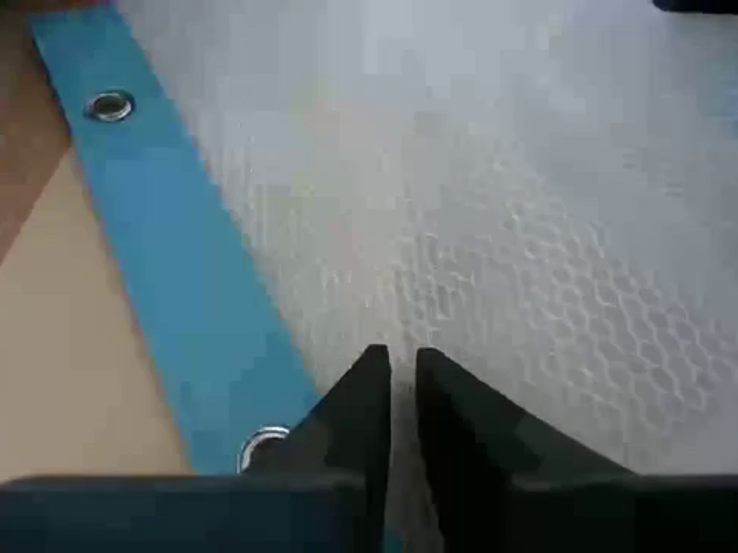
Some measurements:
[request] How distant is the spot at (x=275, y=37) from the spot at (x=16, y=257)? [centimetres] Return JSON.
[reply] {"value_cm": 9.4}
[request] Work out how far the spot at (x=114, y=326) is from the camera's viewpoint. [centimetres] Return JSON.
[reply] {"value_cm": 10.4}
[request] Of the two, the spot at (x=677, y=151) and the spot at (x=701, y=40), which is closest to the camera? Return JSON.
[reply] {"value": "spot at (x=677, y=151)"}
